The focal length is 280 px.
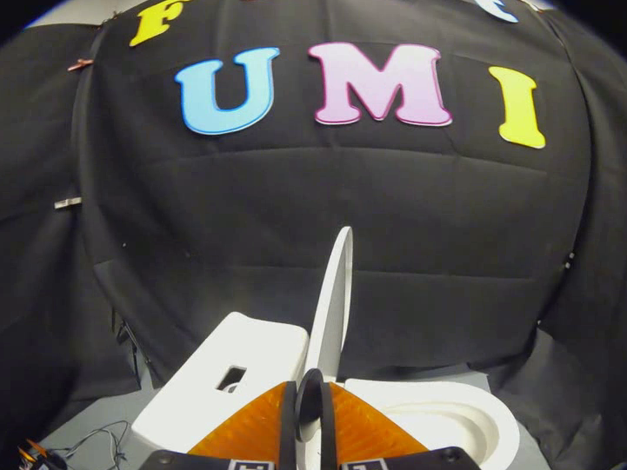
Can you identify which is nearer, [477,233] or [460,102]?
[460,102]

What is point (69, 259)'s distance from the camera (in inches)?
31.18

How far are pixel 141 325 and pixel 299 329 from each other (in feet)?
2.729

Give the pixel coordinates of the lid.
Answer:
[333,297]

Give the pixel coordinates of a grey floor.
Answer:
(94, 436)

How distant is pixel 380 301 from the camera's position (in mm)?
839

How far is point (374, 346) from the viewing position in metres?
0.894

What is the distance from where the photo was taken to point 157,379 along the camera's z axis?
3.162 feet

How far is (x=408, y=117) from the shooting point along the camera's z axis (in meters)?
0.680

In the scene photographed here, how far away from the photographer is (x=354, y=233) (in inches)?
31.10

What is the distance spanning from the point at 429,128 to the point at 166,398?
0.878 meters

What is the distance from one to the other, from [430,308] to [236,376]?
657 millimetres

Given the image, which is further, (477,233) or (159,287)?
(159,287)

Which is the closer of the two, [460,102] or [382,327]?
[460,102]

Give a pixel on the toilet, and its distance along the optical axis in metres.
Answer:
(233, 375), 0.395 metres

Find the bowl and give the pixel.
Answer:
(450, 423)

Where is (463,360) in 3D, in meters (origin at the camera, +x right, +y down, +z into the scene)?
(0.586, 0.531, 0.880)

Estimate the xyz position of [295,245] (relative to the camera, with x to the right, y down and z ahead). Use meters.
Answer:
(-0.053, 0.034, 0.829)

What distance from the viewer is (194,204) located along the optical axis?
83.9 cm

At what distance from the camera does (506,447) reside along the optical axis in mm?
268

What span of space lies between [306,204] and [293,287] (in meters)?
0.300
